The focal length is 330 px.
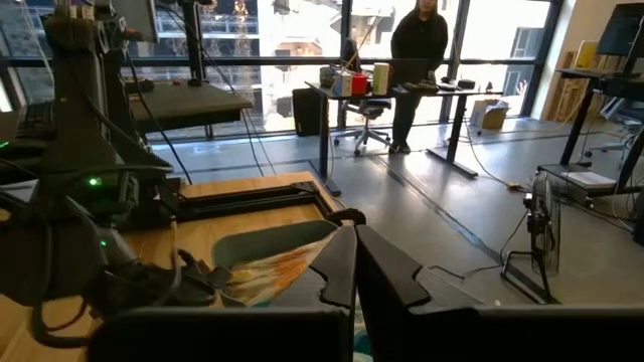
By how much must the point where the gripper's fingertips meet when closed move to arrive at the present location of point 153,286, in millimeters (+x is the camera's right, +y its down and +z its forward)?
(-171, 78, 186)

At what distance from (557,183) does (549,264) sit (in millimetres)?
1540

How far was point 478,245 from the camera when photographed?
2.082 m

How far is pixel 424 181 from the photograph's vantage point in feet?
9.682

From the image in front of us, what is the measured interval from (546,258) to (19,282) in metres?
1.870

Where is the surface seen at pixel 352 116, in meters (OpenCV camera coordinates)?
(0.279, -0.741, 3.751)

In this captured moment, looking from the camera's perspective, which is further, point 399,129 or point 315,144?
point 315,144

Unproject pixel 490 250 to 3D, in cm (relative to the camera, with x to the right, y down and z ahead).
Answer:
(101.7, 44.3, 203.0)

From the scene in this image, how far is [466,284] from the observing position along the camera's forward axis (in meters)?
1.757

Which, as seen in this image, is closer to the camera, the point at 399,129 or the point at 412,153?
the point at 399,129

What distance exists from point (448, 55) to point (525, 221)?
8.981 ft

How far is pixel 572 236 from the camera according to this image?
2.195 m

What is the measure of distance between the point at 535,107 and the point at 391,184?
141.74 inches

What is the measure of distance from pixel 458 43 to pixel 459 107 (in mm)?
1579

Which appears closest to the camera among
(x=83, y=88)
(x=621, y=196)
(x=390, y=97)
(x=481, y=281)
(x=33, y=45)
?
(x=83, y=88)

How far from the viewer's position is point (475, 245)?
2.082 metres

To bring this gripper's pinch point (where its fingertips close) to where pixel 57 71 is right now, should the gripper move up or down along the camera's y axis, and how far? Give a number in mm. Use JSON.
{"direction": "up", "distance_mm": 136}

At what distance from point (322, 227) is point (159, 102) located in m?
0.825

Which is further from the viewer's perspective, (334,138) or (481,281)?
(334,138)

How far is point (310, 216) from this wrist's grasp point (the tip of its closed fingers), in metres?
0.616

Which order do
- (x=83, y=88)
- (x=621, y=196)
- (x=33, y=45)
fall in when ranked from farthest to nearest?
(x=33, y=45) → (x=621, y=196) → (x=83, y=88)

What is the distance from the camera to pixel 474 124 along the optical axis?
178.19 inches

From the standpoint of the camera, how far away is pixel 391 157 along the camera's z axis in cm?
346.2

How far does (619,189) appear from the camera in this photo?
2.590 m

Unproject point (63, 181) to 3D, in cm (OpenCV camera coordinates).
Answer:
(-25.0, 0.1, 30.4)

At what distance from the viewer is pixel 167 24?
10.264ft

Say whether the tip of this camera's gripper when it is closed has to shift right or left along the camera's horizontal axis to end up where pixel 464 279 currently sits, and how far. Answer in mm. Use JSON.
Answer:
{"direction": "right", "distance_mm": 744}
